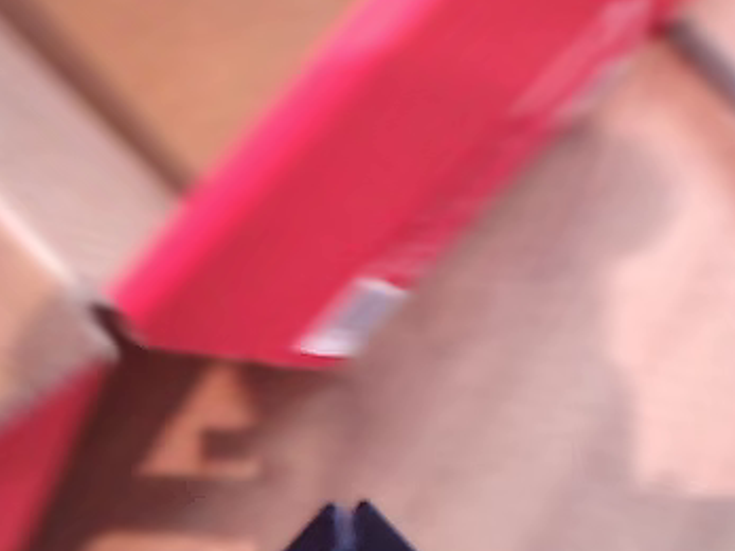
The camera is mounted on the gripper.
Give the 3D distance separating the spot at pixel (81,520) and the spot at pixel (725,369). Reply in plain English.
Close to 15.3 centimetres.
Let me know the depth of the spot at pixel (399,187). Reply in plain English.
The depth is 17.3 centimetres.
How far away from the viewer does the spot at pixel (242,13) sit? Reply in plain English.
The spot at pixel (242,13) sits about 24.2 centimetres away.
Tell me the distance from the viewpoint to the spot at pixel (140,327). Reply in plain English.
Looks like 13.2 centimetres.
